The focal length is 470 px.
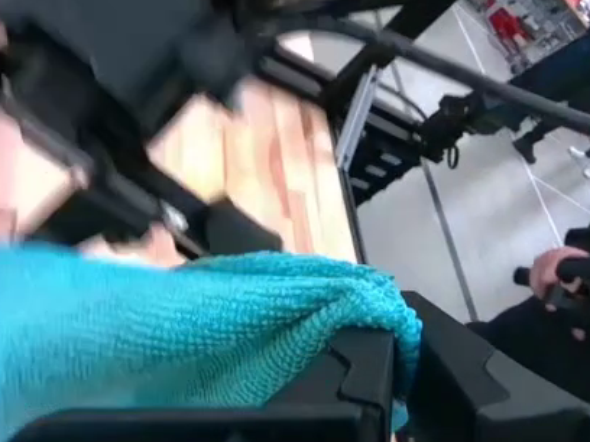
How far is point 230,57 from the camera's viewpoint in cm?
12.7

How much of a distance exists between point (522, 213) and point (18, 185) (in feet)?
11.59

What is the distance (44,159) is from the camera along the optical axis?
41.2 centimetres

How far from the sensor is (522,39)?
16.309ft

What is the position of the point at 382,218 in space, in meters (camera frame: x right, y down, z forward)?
(0.416, -0.010, 2.176)

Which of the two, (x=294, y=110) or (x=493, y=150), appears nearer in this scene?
(x=294, y=110)

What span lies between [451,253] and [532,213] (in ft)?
4.86

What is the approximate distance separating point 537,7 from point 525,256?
10.843 ft

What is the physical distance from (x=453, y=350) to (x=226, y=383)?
4.7cm

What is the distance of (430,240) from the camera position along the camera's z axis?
235.5 cm

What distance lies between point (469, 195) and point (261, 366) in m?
3.04

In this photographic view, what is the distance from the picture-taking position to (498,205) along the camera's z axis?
311.2 centimetres

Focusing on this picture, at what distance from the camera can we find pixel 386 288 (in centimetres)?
8.8

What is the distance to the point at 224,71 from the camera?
12.6 cm

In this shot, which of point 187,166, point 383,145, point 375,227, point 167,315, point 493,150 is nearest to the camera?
point 167,315

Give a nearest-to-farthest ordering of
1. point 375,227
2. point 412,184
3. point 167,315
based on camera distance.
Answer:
point 167,315 < point 375,227 < point 412,184

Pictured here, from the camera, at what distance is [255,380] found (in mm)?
92

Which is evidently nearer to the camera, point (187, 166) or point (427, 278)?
point (187, 166)

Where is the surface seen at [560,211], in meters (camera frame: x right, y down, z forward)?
(2.381, -0.087, 3.937)

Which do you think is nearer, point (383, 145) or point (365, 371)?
point (365, 371)

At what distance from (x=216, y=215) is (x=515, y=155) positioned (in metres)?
4.23

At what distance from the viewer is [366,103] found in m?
0.68

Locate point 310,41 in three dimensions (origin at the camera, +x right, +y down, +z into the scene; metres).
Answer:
(0.027, -0.298, 0.781)
